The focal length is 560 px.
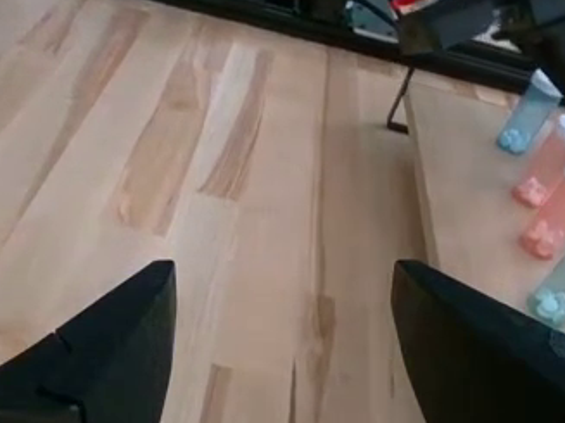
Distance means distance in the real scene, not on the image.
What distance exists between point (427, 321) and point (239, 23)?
56.7cm

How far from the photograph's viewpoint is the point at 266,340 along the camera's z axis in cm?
31.6

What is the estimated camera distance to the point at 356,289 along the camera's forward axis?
36.2cm

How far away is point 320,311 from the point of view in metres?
0.341

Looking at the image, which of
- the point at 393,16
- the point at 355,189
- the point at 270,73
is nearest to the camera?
the point at 355,189

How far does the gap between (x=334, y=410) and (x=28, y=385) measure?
25.3 cm

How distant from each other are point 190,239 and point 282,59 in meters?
0.279

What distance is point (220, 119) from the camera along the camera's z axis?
1.525 feet

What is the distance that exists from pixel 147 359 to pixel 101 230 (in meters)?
0.276

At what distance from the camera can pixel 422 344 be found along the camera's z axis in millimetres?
95

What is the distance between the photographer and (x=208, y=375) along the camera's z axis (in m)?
0.290

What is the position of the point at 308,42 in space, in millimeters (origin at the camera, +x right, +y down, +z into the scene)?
(27, -184, 615)

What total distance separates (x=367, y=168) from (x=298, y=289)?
15.3 centimetres

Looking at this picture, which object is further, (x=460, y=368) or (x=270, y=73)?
(x=270, y=73)

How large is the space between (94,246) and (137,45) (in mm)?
261

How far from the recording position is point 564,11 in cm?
29.9

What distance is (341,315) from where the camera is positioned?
1.124ft

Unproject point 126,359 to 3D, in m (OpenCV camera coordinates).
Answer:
(-0.020, 0.019, 0.073)

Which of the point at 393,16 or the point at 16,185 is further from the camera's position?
the point at 393,16

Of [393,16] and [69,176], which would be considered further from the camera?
[393,16]

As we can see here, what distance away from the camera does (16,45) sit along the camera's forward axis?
47.4 cm

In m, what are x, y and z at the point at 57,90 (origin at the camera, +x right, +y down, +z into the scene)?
(-0.181, -0.097, 0.441)

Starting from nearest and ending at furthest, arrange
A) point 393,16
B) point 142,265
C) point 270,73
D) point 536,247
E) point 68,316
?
point 68,316, point 142,265, point 536,247, point 270,73, point 393,16
